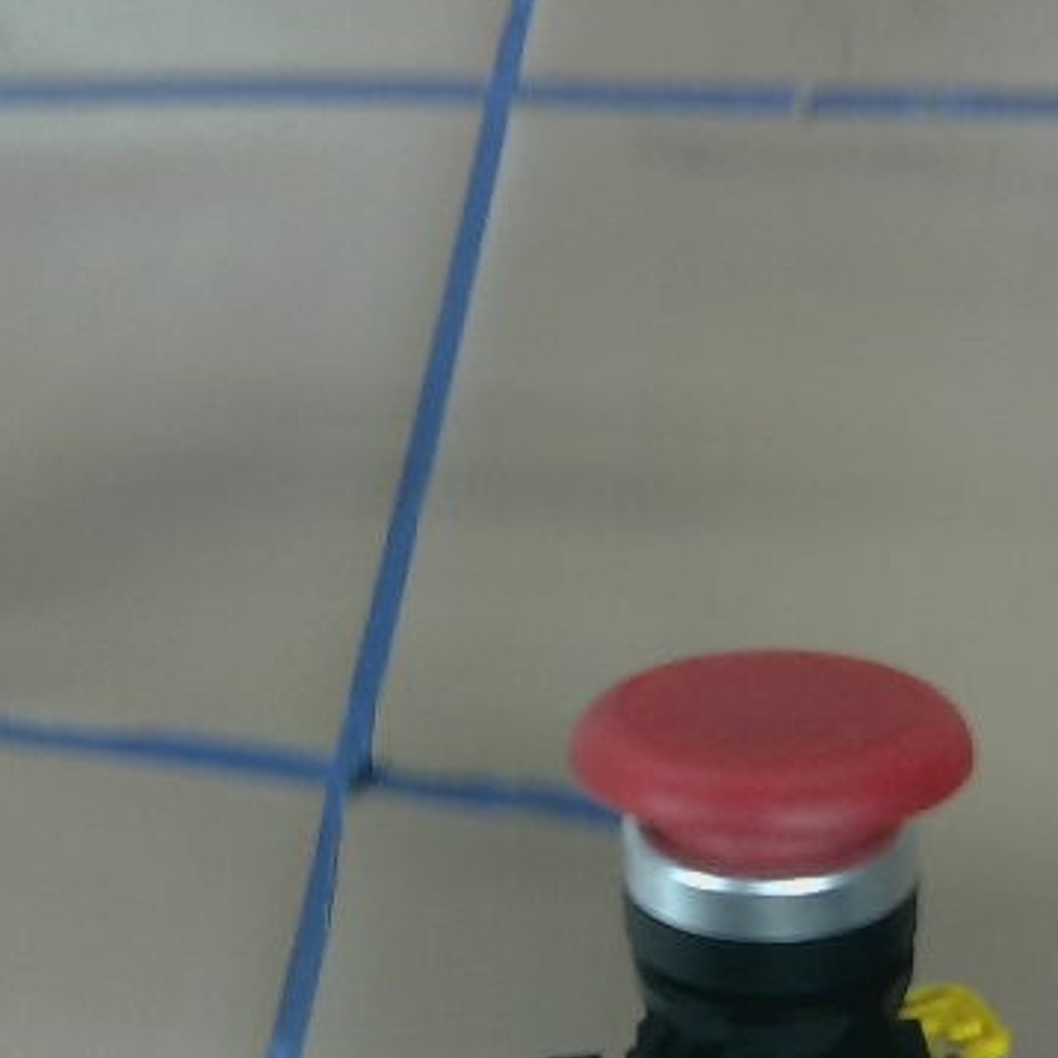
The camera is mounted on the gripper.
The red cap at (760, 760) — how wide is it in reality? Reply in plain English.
From the image, the width of the red cap at (760, 760) is estimated at 0.037m.

